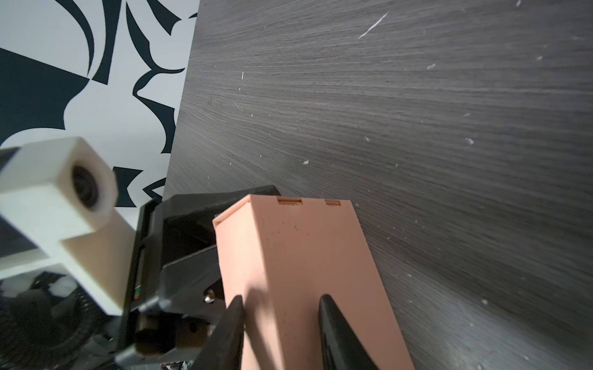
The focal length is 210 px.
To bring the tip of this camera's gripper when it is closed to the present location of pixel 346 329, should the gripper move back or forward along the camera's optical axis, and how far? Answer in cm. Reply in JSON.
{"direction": "back", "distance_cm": 2.4}

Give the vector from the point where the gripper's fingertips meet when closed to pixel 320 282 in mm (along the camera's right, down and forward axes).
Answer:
(20, -5, 10)

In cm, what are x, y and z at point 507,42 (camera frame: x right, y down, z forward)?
(12.2, -7.4, 11.3)

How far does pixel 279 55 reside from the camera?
24.4 centimetres

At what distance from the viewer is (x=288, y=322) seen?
0.08 metres

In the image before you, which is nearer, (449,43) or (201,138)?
(449,43)

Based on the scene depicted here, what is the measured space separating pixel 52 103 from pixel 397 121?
59.8cm

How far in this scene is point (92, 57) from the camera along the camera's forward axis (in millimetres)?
417

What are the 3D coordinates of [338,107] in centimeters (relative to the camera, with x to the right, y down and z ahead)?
(4.9, -6.6, 18.4)

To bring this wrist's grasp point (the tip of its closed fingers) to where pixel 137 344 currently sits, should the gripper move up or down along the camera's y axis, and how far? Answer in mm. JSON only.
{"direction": "down", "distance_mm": 27}

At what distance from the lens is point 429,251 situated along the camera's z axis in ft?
0.43

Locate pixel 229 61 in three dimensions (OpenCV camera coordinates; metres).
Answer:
(-0.085, -0.187, 0.328)

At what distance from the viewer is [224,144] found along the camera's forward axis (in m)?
0.32

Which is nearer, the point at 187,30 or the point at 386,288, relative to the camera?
the point at 386,288

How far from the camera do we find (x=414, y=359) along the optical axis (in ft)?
0.43

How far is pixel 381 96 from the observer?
15.8 cm

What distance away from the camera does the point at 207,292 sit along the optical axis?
0.13 m

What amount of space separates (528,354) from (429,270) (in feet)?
0.16

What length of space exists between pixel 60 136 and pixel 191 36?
350mm

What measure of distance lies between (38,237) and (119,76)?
519 millimetres

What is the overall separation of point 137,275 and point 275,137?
17.3 cm

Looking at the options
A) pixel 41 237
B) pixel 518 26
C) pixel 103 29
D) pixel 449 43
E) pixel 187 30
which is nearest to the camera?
pixel 41 237

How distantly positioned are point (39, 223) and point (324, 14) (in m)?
0.25

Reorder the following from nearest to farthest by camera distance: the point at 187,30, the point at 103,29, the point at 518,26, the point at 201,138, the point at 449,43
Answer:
the point at 518,26 → the point at 449,43 → the point at 201,138 → the point at 103,29 → the point at 187,30

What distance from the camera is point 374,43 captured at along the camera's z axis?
16.5 cm

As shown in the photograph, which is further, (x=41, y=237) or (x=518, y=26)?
(x=518, y=26)

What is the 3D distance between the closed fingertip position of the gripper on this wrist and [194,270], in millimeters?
54
